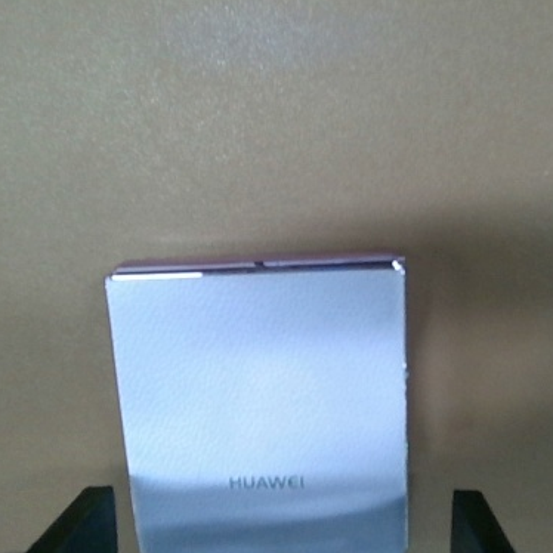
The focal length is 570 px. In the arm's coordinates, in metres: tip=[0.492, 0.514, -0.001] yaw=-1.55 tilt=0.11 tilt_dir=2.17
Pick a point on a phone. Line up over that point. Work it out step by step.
Phone: pixel (262, 411)
Spot straight below the gripper: (289, 504)
Offset right in the picture ≈ -0.003 m
Offset up in the picture ≈ 0.035 m
Picture right, in the arm's axes = (cos(yaw), sin(yaw)) = (cos(-1.55), sin(-1.55)) = (0.021, -1.000)
Picture up, in the arm's axes = (-sin(yaw), cos(yaw)) = (1.000, 0.021)
Move = offset right · picture right + offset up · picture up = -0.003 · (0.021, -1.000) + 0.035 · (1.000, 0.021) = (0.035, 0.004) m
Goal = tip + move = (0.492, 0.514) + (0.035, 0.004) = (0.527, 0.518) m
Length of the move = √(0.035² + 0.004²) = 0.035 m
Lined up before the move (within 0.02 m)? 0.035 ≥ 0.02, so no
